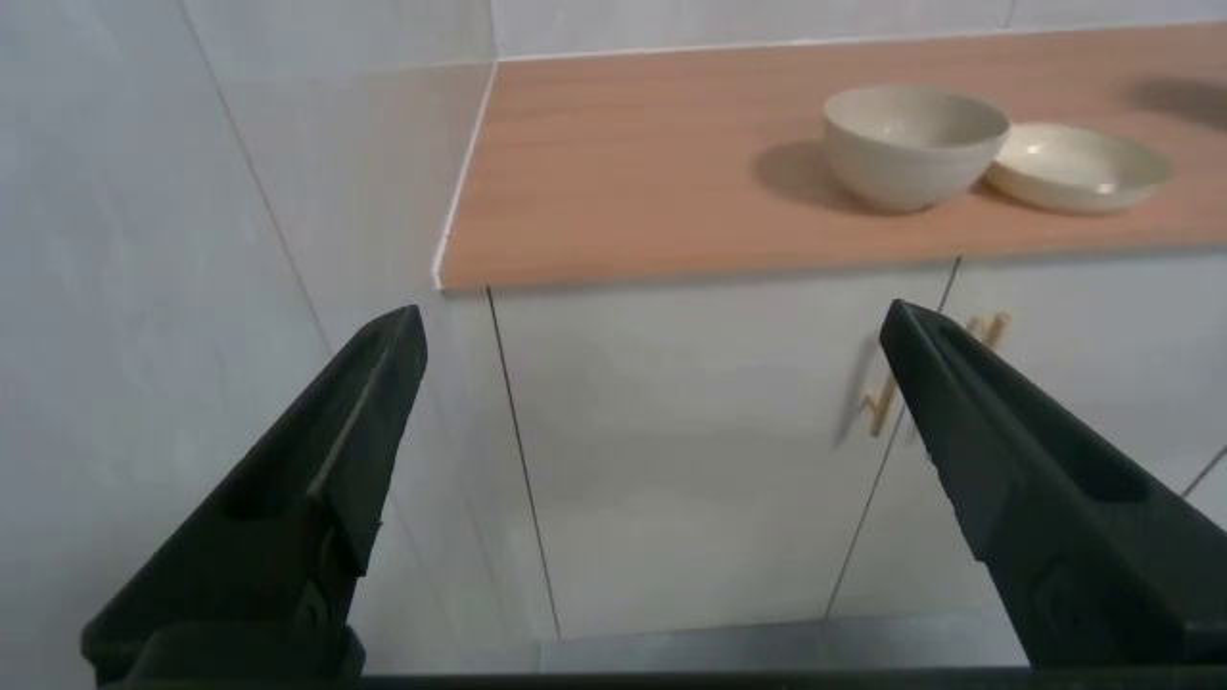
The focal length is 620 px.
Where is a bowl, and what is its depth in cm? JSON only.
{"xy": [879, 142], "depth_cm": 45.7}
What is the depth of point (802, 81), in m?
0.772
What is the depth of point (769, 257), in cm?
45.8
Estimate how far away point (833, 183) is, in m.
0.545
